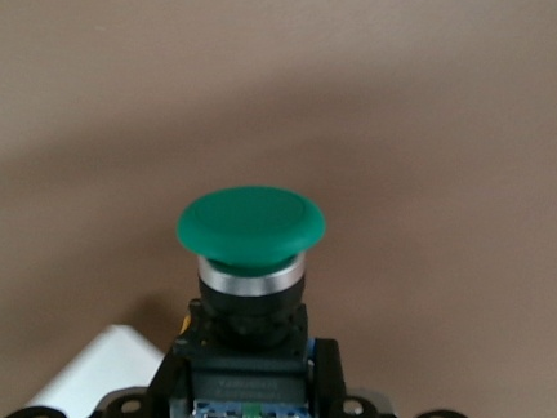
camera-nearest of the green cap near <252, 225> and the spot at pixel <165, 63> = the green cap near <252, 225>
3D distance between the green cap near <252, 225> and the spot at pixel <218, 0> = 24.8 cm
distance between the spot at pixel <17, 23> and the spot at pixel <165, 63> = 10.9 cm
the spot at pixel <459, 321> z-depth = 39.7 cm
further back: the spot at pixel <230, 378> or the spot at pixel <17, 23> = the spot at pixel <17, 23>
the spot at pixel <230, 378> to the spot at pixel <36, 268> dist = 33.1 cm
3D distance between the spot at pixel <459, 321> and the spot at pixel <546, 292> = 6.9 cm
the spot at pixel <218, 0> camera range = 33.2 cm
